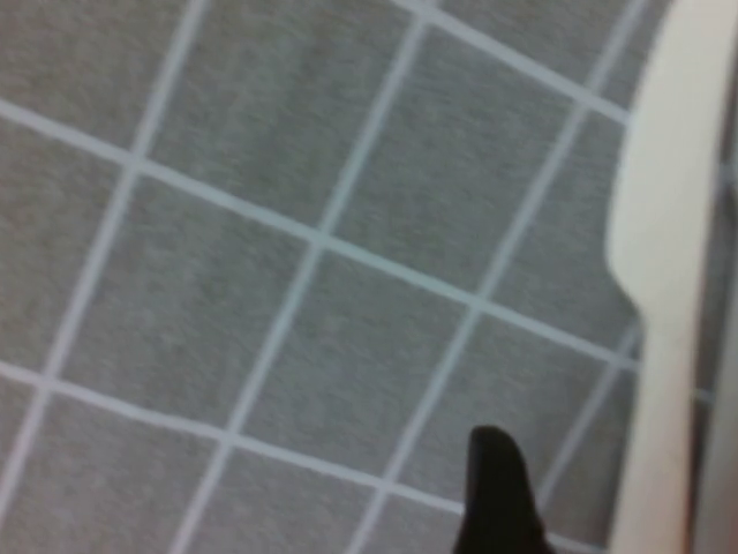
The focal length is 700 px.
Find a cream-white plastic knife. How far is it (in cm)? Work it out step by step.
Pixel: (663, 290)
Edge pixels: (610, 270), (705, 280)
Apparent size = sqrt((705 - 610)^2 + (280 - 270)^2) = 96 px
Actual size: about 2.3 cm
Depth = focal length * actual size / apparent size = 700 * 2.3 / 96 = 16.8 cm
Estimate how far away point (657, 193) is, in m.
0.153
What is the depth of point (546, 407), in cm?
16.6
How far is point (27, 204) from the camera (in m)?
0.131
